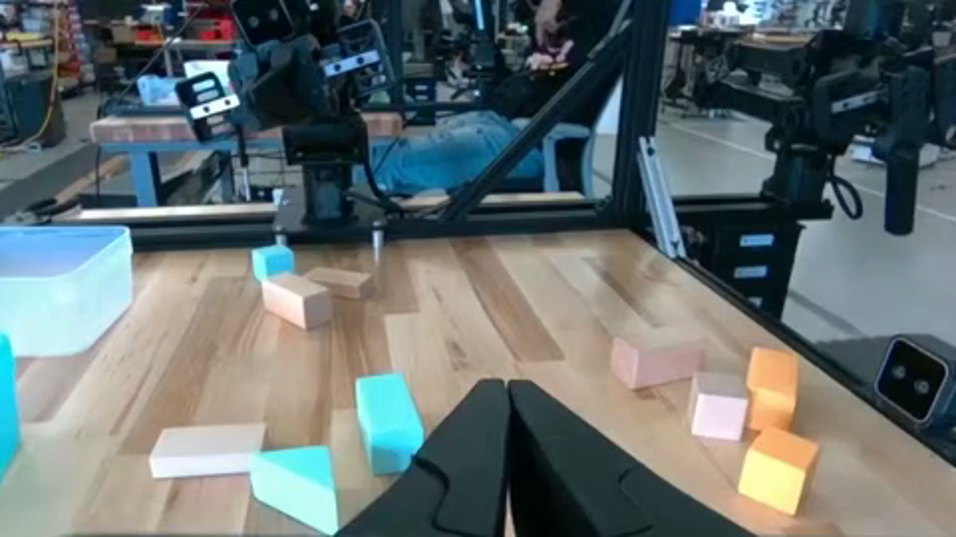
- How far in the gripper's pointing direction does the teal block at pixel (291, 472) lie beyond the fingertips?
- 17.7 cm
- What is the depth value of the orange cube at pixel (782, 454)?
- 34.0 cm
- By how much, and which way, is the teal block at pixel (291, 472) off to the side of the gripper?
- 9.5 cm left
- to point at the orange cube at pixel (782, 454) how must the gripper move in left right and up down
- 16.1 cm right and 13.8 cm down
- how much up/down does the arm need to go, in the gripper frame, to face the teal block at pixel (291, 472) straight on
- 13.6 cm down
